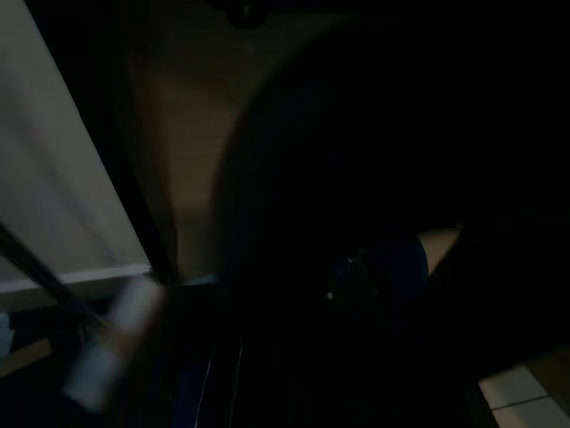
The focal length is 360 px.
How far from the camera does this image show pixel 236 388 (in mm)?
70

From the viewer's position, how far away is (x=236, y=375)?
7.2cm

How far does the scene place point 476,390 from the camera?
63 millimetres

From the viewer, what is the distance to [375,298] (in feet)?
0.28
